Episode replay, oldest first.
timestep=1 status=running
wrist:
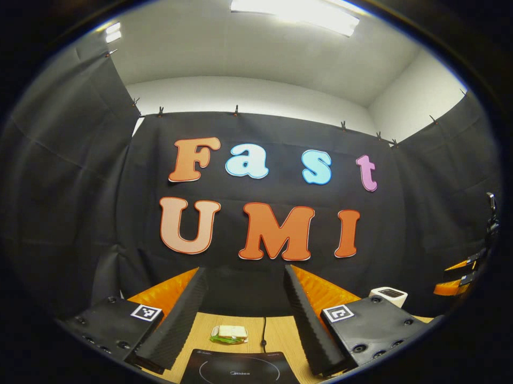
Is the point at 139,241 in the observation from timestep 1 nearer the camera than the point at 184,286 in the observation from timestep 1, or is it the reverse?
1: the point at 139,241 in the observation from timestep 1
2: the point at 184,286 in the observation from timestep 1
2
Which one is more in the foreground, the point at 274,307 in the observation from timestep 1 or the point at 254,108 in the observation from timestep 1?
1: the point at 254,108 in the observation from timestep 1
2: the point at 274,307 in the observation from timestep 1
2
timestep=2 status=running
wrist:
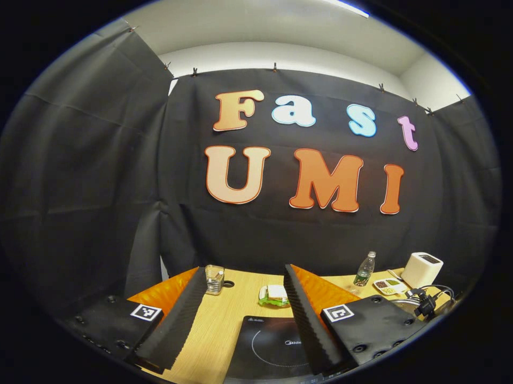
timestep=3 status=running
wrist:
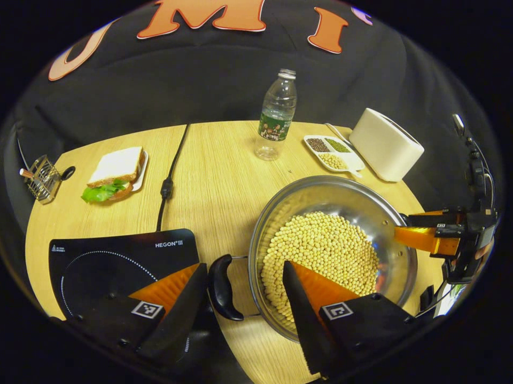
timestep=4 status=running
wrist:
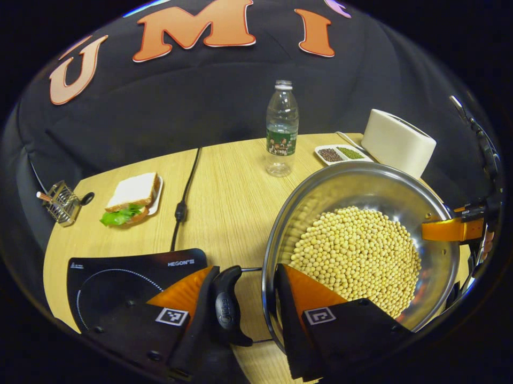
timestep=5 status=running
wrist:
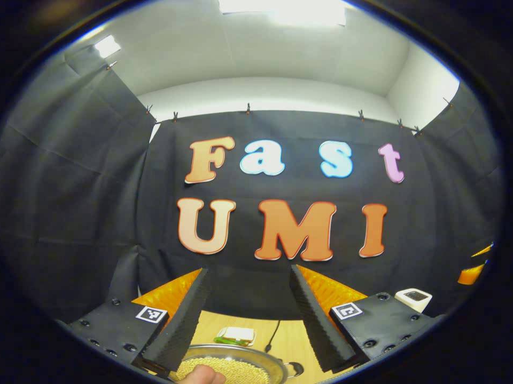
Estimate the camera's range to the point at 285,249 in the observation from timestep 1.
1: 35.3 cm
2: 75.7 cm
2
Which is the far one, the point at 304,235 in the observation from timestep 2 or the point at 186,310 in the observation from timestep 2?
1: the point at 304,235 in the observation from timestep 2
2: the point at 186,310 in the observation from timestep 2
1
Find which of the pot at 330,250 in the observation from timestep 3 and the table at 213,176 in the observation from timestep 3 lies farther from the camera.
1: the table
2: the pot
1
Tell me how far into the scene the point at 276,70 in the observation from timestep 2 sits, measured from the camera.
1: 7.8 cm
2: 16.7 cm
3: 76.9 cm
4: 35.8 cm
3
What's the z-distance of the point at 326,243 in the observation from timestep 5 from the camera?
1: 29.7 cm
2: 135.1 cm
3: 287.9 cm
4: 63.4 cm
4
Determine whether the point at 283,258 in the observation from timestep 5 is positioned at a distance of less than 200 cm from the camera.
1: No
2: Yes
2
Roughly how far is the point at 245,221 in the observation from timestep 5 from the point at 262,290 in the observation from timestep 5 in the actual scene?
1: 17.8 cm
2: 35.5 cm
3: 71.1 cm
2
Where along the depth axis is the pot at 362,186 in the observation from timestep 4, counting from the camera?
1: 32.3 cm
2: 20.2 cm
2
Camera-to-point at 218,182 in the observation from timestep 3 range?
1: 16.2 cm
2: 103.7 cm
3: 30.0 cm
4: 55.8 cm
3
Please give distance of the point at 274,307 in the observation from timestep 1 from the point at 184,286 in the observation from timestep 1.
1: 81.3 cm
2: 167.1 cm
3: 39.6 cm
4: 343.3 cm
1
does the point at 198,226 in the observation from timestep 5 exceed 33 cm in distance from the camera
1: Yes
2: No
1
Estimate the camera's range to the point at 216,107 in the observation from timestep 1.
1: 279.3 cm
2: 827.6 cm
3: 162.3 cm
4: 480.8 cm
3
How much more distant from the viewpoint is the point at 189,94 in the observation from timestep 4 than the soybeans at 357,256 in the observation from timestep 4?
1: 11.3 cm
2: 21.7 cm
2
